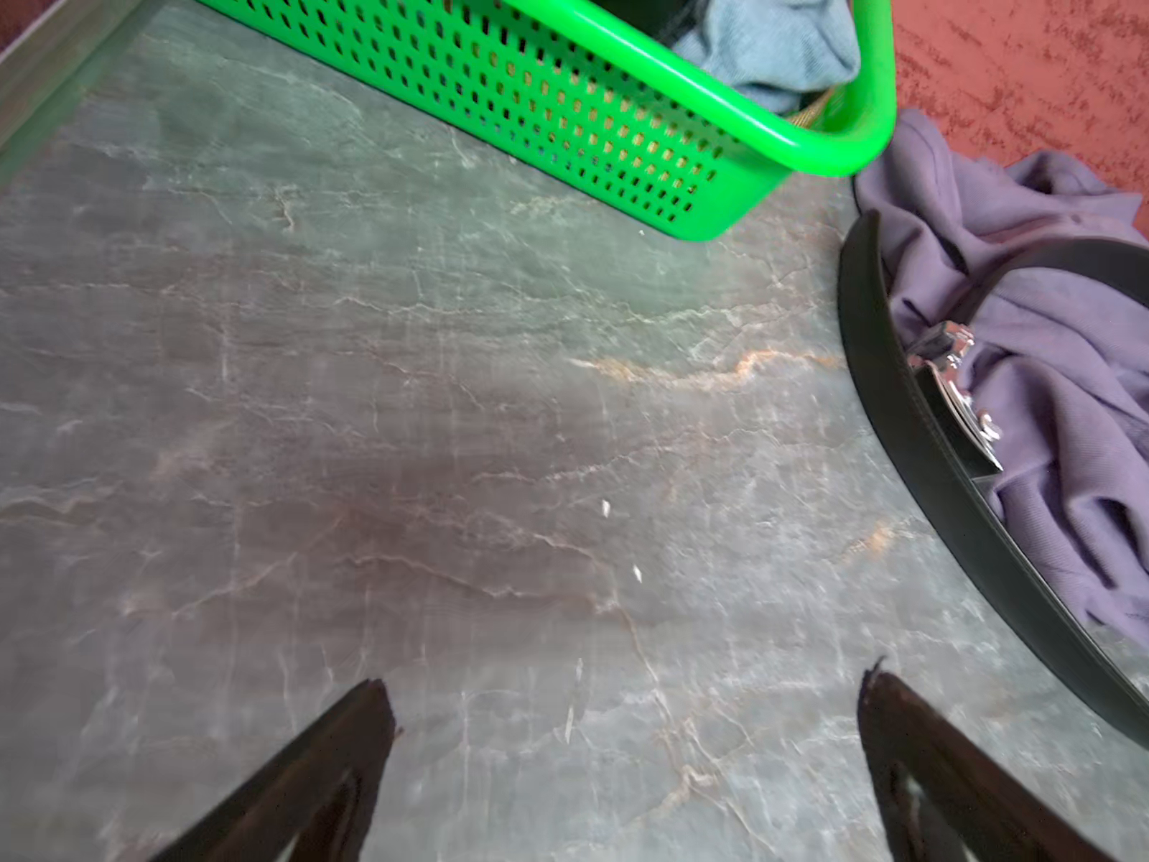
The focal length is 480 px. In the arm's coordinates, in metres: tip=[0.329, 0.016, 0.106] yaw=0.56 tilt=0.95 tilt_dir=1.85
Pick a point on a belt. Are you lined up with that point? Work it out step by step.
Belt: at (907, 441)
Where the gripper would land if it went straight down: (534, 682)
Gap right in the image ≈ 0.197 m
Gap up in the image ≈ 0.111 m
Image right, in the arm's axes = (cos(yaw), sin(yaw)) = (cos(0.56), sin(0.56)) = (0.847, 0.531)
Image up, in the arm's axes = (-sin(yaw), cos(yaw)) = (-0.531, 0.847)
Move = gap right · image right + gap up · image up = 0.197 · (0.847, 0.531) + 0.111 · (-0.531, 0.847) = (0.108, 0.199) m
New position = tip + move = (0.329, 0.016) + (0.108, 0.199) = (0.437, 0.215) m
Length of the move = √(0.108² + 0.199²) = 0.226 m
Lined up (within 0.02 m)? 0.226 ≥ 0.02, so no
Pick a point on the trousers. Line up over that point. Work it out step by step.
Trousers: at (1105, 448)
Where the gripper would land if it went straight down: (534, 682)
Gap right in the image ≈ 0.288 m
Gap up in the image ≈ 0.104 m
Image right, in the arm's axes = (cos(yaw), sin(yaw)) = (cos(0.56), sin(0.56)) = (0.847, 0.531)
Image up, in the arm's axes = (-sin(yaw), cos(yaw)) = (-0.531, 0.847)
Move = gap right · image right + gap up · image up = 0.288 · (0.847, 0.531) + 0.104 · (-0.531, 0.847) = (0.189, 0.241) m
New position = tip + move = (0.329, 0.016) + (0.189, 0.241) = (0.518, 0.257) m
Length of the move = √(0.189² + 0.241²) = 0.306 m
Lined up already (within 0.02 m)? 0.306 ≥ 0.02, so no
